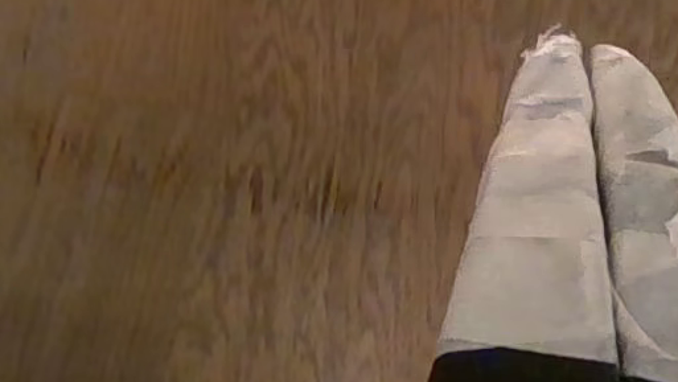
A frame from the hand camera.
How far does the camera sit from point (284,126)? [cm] 70.8 cm.
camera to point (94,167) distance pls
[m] 0.723 m.
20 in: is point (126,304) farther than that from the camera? Yes.
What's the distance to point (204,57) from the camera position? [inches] 28.5 in.
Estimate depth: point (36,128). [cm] 73.3 cm.
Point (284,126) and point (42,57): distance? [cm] 20.6 cm.
